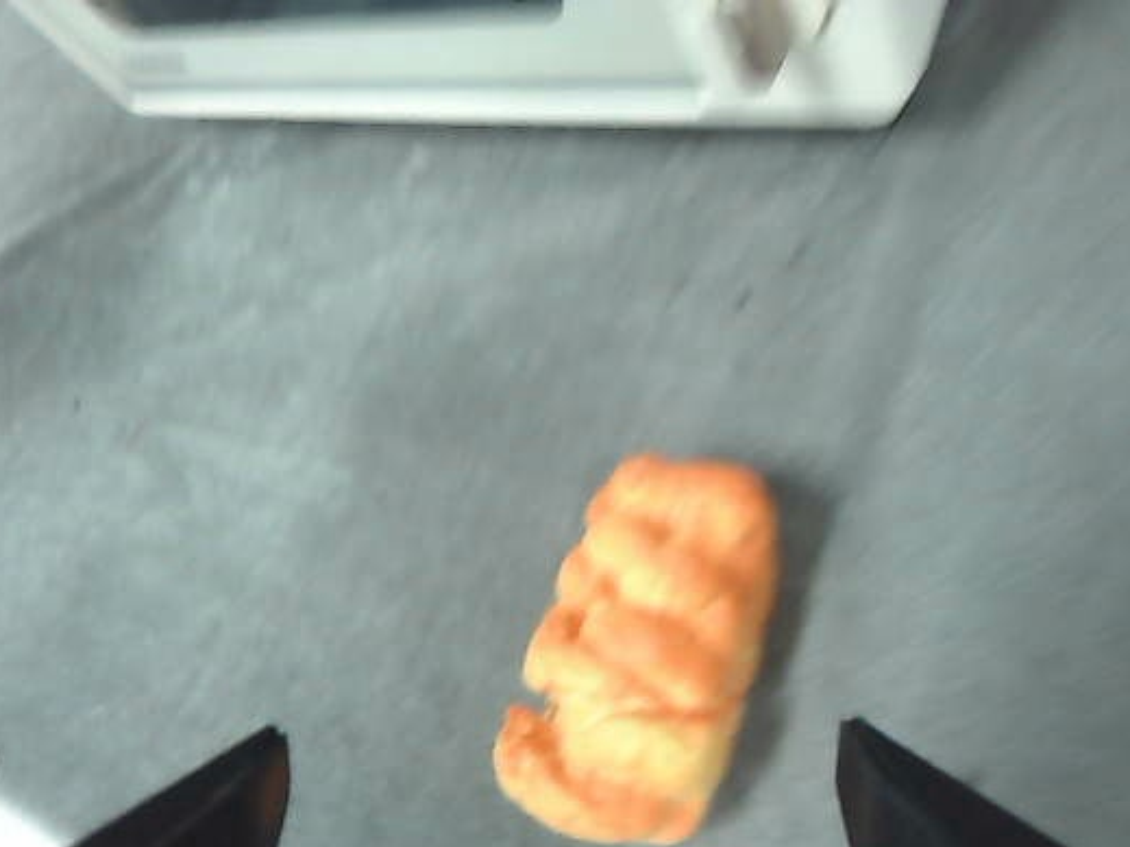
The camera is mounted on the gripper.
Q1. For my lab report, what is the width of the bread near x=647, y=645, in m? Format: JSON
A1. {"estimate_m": 0.059}

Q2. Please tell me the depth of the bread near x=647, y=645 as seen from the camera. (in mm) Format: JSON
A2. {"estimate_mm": 252}

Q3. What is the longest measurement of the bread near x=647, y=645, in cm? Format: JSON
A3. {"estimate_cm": 10.8}

